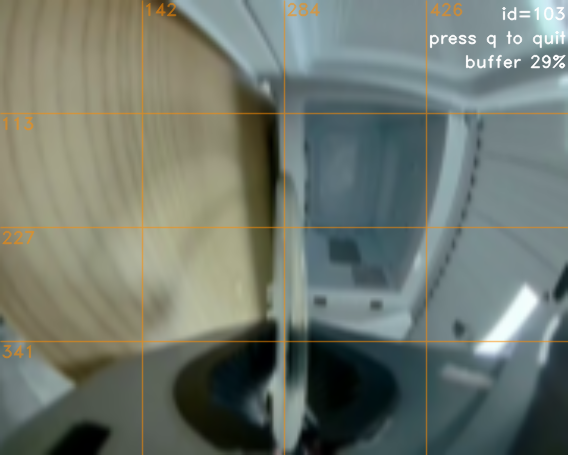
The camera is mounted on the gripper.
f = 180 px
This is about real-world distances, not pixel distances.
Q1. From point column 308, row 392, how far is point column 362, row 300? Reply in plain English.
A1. A straight line from point column 308, row 392 to point column 362, row 300 would be 228 millimetres long.

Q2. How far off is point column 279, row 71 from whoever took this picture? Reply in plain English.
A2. Relative to the camera, point column 279, row 71 sits at a depth of 130 millimetres.

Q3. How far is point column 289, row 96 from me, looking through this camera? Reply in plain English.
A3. Point column 289, row 96 lies at roughly 174 millimetres from the camera.

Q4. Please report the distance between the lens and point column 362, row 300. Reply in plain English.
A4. The depth at point column 362, row 300 is 273 millimetres.

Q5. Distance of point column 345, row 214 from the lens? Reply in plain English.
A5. Seen from the camera, point column 345, row 214 lies at a depth of 442 millimetres.

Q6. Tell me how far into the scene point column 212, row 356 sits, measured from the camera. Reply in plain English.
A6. Seen from the camera, point column 212, row 356 lies at a depth of 60 millimetres.

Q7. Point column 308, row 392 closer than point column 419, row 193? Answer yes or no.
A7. Yes.

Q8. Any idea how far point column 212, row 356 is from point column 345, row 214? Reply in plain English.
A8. A string stretched from point column 212, row 356 to point column 345, row 214 would measure 433 millimetres.

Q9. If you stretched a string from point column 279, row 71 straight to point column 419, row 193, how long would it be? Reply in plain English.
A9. The distance separating point column 279, row 71 and point column 419, row 193 is roughly 225 millimetres.

